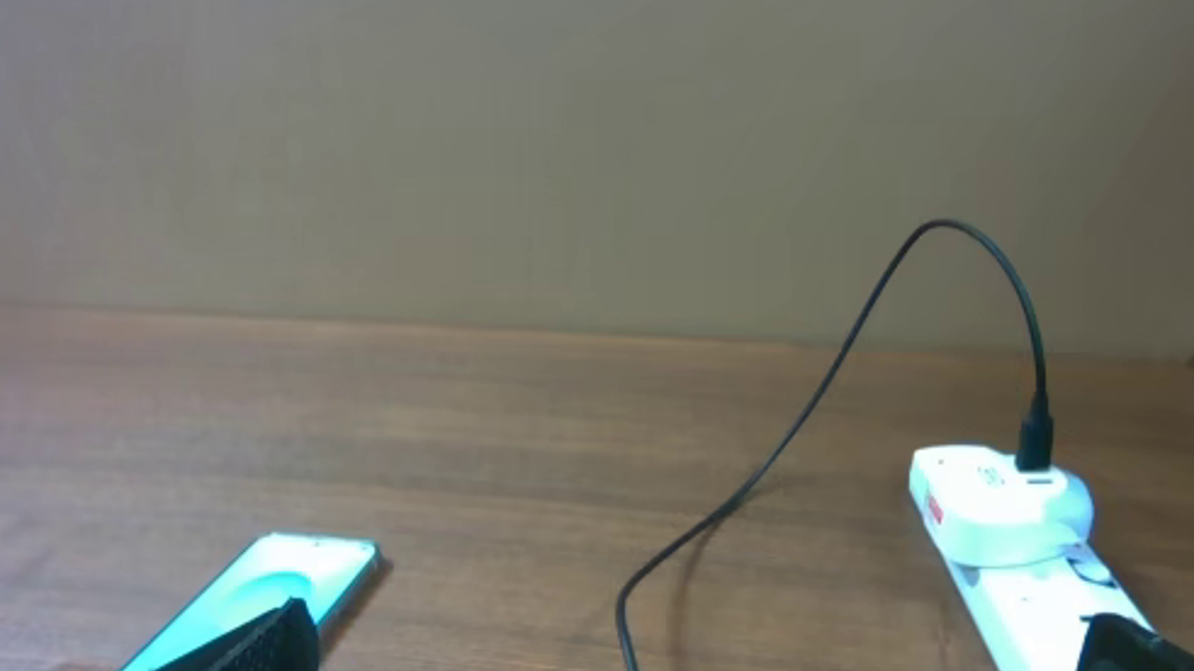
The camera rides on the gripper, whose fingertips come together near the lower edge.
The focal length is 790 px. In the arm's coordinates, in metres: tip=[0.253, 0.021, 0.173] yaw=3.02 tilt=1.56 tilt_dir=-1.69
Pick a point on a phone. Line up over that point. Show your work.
Phone: pixel (312, 567)
Where the gripper would land: below the image
Gap right in the image ≈ -0.184 m
Gap up in the image ≈ 0.225 m
Image right, in the arm's axes = (cos(yaw), sin(yaw)) = (cos(3.02), sin(3.02)) = (-0.993, 0.121)
Image up, in the arm's axes = (-sin(yaw), cos(yaw)) = (-0.121, -0.993)
Move = gap right × image right + gap up × image up = -0.184 × (-0.993, 0.121) + 0.225 × (-0.121, -0.993) = (0.155, -0.246) m
Goal = tip + move = (0.253, 0.021) + (0.155, -0.246) = (0.408, -0.225) m
Distance to move = √(0.155² + (-0.246)²) = 0.291 m
Lined up before moving (within 0.02 m)? 0.291 ≥ 0.02, so no
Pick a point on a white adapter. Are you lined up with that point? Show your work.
White adapter: pixel (1005, 516)
Where the gripper would land: below the image
Gap right in the image ≈ 0.135 m
Gap up in the image ≈ 0.213 m
Image right, in the arm's axes = (cos(yaw), sin(yaw)) = (cos(3.02), sin(3.02)) = (-0.993, 0.121)
Image up, in the arm's axes = (-sin(yaw), cos(yaw)) = (-0.121, -0.993)
Move = gap right × image right + gap up × image up = 0.135 × (-0.993, 0.121) + 0.213 × (-0.121, -0.993) = (-0.160, -0.195) m
Goal = tip + move = (0.253, 0.021) + (-0.160, -0.195) = (0.093, -0.174) m
Distance to move = √((-0.160)² + (-0.195)²) = 0.252 m
Lined up (within 0.02 m)? 0.252 ≥ 0.02, so no
